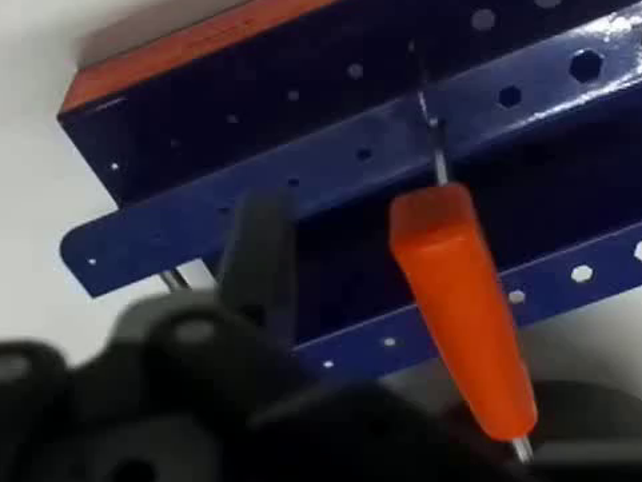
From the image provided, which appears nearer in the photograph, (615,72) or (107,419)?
(107,419)

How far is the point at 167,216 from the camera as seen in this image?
0.29 meters

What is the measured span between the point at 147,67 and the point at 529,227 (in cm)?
13.5

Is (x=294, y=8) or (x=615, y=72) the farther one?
(x=294, y=8)

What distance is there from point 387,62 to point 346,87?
0.01 metres

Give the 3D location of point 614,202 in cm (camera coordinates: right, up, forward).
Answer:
(9.3, 1.2, 30.2)

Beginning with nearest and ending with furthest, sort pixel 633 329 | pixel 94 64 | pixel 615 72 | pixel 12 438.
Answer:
pixel 12 438 → pixel 615 72 → pixel 94 64 → pixel 633 329

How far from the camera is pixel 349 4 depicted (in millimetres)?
301

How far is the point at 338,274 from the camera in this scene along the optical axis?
0.34 metres

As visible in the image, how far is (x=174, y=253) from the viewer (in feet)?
0.98

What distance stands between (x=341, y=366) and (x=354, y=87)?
0.09m

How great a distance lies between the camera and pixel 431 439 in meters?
0.09

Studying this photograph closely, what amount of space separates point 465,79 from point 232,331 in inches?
6.81

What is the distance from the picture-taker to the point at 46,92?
0.36m

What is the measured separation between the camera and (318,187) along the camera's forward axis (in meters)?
0.29

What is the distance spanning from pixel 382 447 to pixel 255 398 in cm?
1.7

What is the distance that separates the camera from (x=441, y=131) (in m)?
0.28

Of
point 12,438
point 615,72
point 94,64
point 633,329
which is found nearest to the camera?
point 12,438

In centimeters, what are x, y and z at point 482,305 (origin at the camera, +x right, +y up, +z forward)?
(3.7, -1.5, 22.3)

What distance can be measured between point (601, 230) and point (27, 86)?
206 mm

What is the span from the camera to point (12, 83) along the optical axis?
1.170 feet

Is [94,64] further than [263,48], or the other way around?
[94,64]

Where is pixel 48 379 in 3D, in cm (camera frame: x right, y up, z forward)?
(-2.8, -1.4, 10.5)
